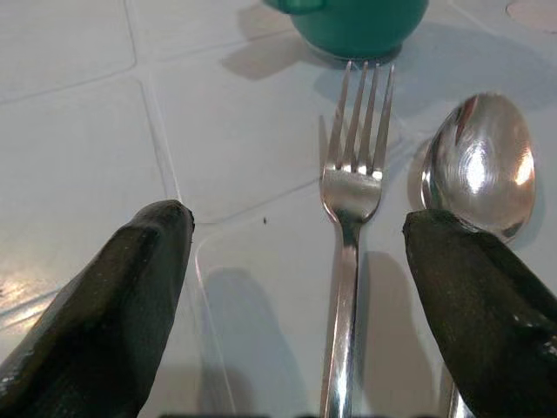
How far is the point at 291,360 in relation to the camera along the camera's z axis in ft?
0.33

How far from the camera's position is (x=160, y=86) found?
17.9cm

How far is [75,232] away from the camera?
0.415ft

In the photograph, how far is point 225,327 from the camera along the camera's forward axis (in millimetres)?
107

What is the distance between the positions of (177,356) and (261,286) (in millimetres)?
32

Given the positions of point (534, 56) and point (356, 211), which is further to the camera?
point (534, 56)

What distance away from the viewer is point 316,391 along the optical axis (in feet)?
0.32

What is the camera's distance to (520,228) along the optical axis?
0.12 metres

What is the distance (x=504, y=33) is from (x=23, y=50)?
28.5cm

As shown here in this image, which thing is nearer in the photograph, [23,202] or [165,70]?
[23,202]

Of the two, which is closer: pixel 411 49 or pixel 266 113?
pixel 266 113

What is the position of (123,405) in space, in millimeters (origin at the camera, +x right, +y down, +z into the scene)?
(-28, 36, 64)

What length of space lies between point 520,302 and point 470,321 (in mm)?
11

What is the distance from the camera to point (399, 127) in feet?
0.53

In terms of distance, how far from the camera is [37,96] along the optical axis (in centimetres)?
17.3

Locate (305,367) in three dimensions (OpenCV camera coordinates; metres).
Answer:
(0.008, 0.046, 0.100)

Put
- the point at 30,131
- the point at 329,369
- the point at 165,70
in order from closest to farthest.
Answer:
the point at 329,369 < the point at 30,131 < the point at 165,70

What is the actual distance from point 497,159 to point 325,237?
71 millimetres

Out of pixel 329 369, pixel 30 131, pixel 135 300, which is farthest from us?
pixel 30 131

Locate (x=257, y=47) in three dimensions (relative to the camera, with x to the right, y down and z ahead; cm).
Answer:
(-1.2, -9.1, 20.3)

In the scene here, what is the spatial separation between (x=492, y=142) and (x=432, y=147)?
22mm

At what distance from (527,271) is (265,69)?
16.0 cm

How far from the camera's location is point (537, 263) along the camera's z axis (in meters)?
0.12
